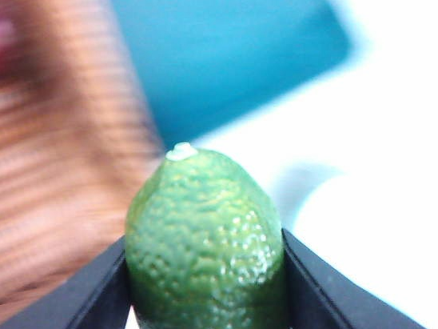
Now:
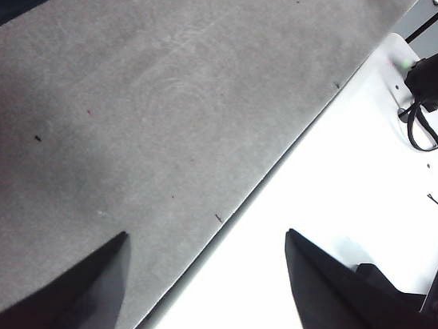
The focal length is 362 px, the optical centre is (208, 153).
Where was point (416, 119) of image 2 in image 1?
out of view
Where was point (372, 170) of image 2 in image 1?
out of view
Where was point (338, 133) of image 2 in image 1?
out of view
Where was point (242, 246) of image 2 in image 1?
out of view
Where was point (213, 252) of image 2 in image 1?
out of view
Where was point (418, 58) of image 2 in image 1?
out of view
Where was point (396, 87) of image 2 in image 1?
out of view
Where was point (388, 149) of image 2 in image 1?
out of view
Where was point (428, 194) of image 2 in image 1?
out of view
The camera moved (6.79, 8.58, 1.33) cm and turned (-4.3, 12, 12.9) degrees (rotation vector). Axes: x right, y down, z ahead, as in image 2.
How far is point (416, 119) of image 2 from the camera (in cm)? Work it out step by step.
Same point in image 1: out of view, so can't triangulate
Depth by eye ≈ 46.5 cm
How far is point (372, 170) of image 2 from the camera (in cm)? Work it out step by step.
Same point in image 1: out of view, so can't triangulate
Depth by eye ≈ 41.0 cm
